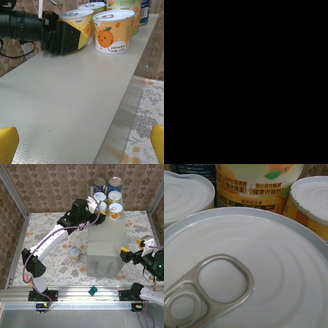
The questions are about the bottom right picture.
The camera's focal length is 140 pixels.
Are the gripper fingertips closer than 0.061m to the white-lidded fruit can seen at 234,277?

Yes.

